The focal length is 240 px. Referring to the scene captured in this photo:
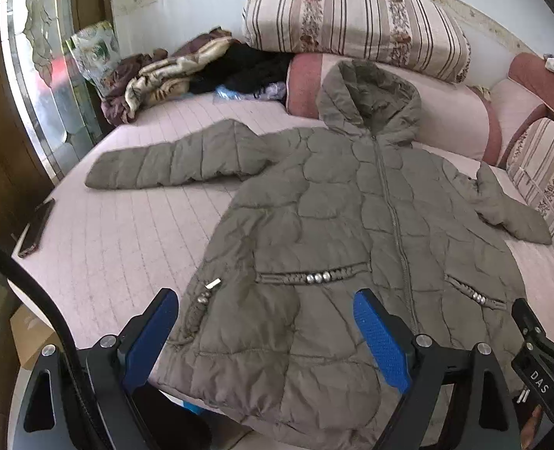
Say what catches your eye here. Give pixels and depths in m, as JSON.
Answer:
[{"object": "pink bed", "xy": [119, 245], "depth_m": 0.311}]

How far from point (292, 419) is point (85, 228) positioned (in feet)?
1.433

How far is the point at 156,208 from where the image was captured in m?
0.368

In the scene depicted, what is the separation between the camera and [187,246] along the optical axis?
317 millimetres

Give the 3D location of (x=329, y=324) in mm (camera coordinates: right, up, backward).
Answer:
(54, -101, -223)

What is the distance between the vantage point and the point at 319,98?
52.6 centimetres

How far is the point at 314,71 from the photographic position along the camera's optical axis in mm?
604

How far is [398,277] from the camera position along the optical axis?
260 millimetres

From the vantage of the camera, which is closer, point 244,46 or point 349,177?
point 349,177

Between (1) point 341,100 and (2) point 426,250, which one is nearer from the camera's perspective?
(2) point 426,250

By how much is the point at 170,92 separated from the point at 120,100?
0.182m

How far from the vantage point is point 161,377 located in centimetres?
17.9

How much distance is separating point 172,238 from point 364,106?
0.556m

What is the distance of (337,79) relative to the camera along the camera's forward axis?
0.490m

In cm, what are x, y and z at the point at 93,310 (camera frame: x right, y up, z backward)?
(-25.1, -11.8, -23.8)

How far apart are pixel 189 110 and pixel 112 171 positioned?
0.357 metres

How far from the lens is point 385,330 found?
0.253ft

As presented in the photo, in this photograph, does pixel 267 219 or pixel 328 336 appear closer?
pixel 328 336
